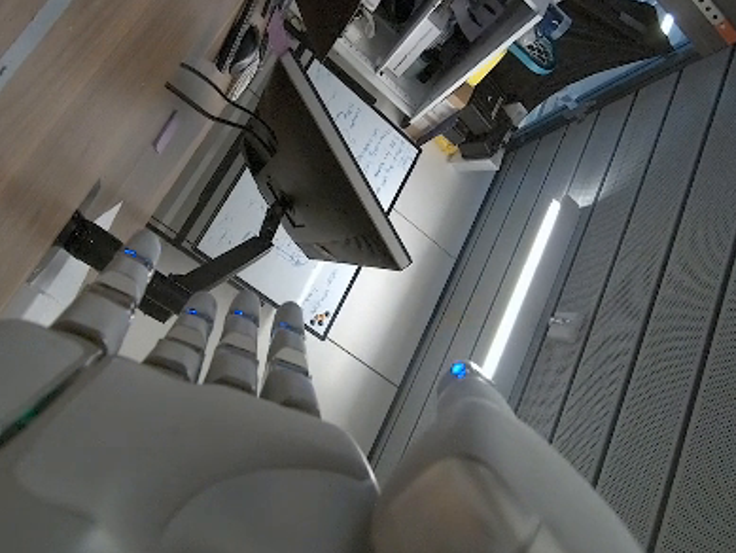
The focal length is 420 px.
- From the camera, how far is the surface at 288,59?
- 0.62 m
- How far is the surface at 721,131 located from the surface at 343,413?
- 2.02 m
- If you measured straight from the surface at 184,178 to the surface at 269,6 with a ruler, what would you get?
- 1.15 m
- I'm trying to tell which is farther from the camera, the surface at 350,383 or the surface at 269,6.
- the surface at 350,383
- At what distance from the camera does the surface at 682,61 appear?
- 2.15 m
- distance from camera to the surface at 184,178?
- 1.92 m
- Give me the depth of the surface at 721,131.
- 1.83 m
